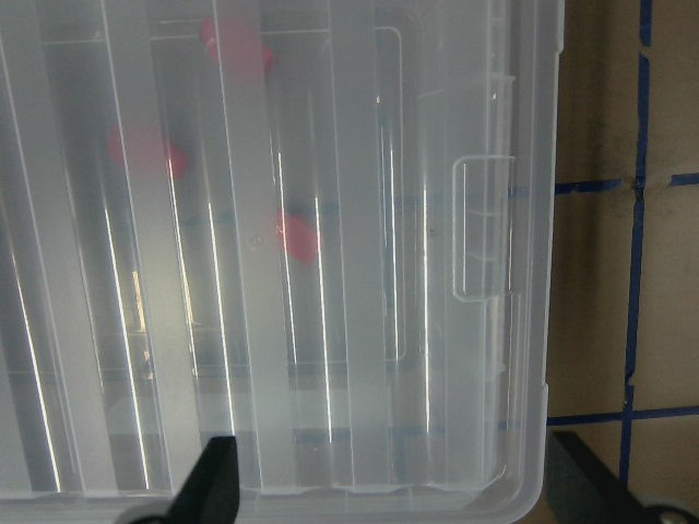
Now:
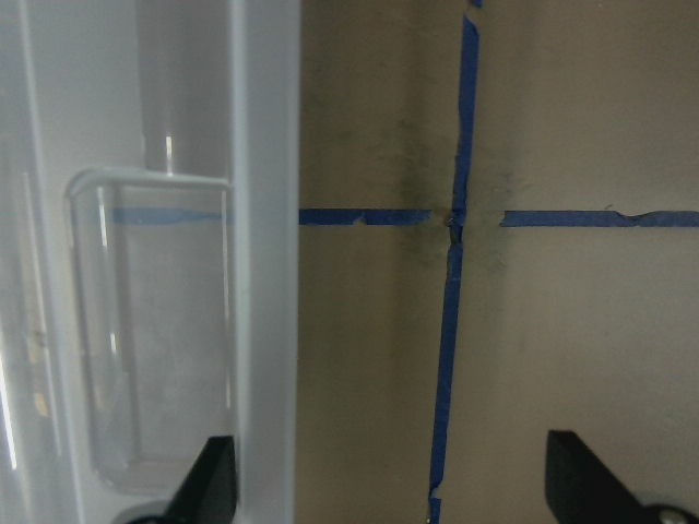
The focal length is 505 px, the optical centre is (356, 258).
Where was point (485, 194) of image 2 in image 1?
[658, 165]
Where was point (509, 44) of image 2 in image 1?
[669, 66]
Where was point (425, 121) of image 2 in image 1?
[616, 121]
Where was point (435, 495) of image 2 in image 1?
[629, 382]
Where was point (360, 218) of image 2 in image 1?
[575, 188]
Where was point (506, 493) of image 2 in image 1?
[681, 380]
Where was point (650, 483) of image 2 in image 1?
out of view
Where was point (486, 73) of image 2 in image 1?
[655, 86]
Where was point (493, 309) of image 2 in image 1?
[666, 243]
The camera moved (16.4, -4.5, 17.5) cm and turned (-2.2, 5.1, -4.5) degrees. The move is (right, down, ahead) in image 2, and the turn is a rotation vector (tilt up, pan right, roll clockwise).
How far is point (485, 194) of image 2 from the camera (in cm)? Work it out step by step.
Match in image 1: (658, 165)
Lens distortion: small
Corrected for the turn = (658, 165) rotated by (2.2, -5.1, 4.5) degrees = (608, 171)
Parallax in x = 608 - 485 = 123 px
Pixels from centre = 608 - 356 = 252 px
Depth = (focal length · move right - pixels from centre · move ahead) / parallax = (505 · 16.4 - 252 · 17.5) / 123 = (8282 - 4410) / 123 = 3872 / 123 = 31.5 cm
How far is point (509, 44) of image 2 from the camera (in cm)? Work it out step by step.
Match in image 1: (669, 66)
Lens distortion: small
Corrected for the turn = (669, 66) rotated by (2.2, -5.1, 4.5) degrees = (628, 77)
Parallax in x = 628 - 509 = 119 px
Pixels from centre = 628 - 356 = 272 px
Depth = (focal length · move right - pixels from centre · move ahead) / parallax = (505 · 16.4 - 272 · 17.5) / 119 = (8282 - 4760) / 119 = 3522 / 119 = 29.6 cm
